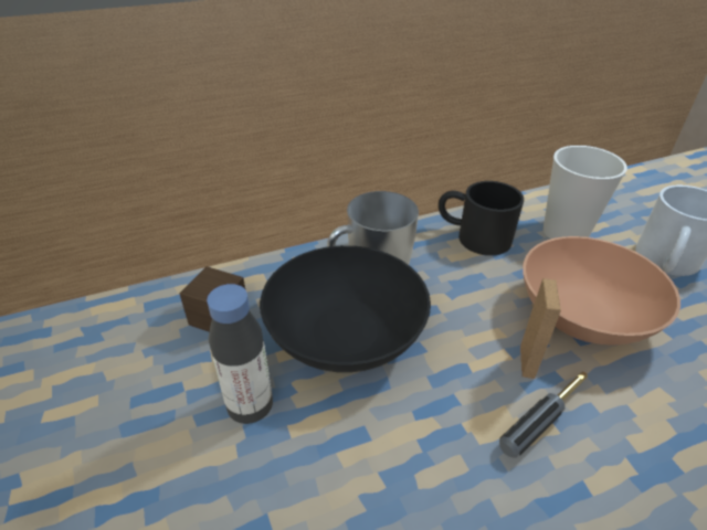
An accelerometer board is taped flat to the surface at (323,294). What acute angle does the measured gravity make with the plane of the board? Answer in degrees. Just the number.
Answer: 55
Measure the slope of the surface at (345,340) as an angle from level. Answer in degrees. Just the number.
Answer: 0
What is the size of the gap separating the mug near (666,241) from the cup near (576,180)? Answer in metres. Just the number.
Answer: 0.048
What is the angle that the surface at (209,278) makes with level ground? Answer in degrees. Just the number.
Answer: 0
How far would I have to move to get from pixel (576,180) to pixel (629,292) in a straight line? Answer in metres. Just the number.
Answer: 0.142
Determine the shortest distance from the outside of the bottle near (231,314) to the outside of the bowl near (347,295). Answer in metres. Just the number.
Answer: 0.019
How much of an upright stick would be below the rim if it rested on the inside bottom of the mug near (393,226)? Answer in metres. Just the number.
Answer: 0.068
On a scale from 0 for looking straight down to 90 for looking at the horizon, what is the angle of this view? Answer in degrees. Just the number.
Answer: 50
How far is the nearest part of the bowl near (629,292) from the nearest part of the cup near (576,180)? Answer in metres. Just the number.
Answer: 0.045
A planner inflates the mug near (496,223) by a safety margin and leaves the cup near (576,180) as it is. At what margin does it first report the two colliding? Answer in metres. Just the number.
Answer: 0.041
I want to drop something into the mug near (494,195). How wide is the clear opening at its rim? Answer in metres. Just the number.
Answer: 0.064
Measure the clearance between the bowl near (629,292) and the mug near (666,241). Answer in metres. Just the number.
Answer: 0.031
